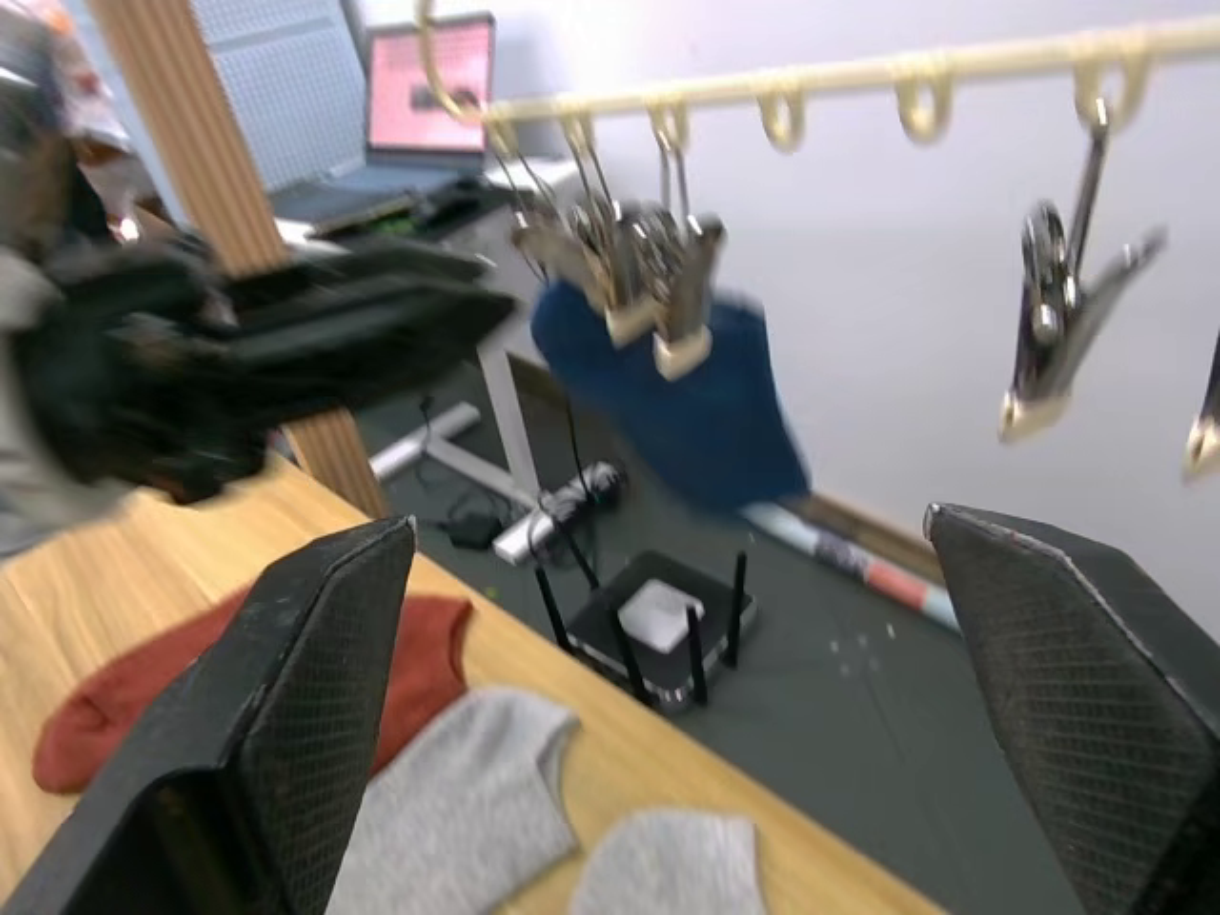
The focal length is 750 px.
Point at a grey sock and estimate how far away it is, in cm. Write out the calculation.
Location: (668, 862)
Opposite edges: (588, 861), (755, 861)
Apparent size = 755 - 588 = 167 px
Actual size ≈ 6.7 cm
Distance = focal length · actual size / apparent size = 750 · 6.7 / 167 = 30.1 cm
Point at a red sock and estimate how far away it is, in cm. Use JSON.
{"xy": [79, 738], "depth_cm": 37.1}
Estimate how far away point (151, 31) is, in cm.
39.3
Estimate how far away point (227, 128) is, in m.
0.435
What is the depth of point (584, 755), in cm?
33.9
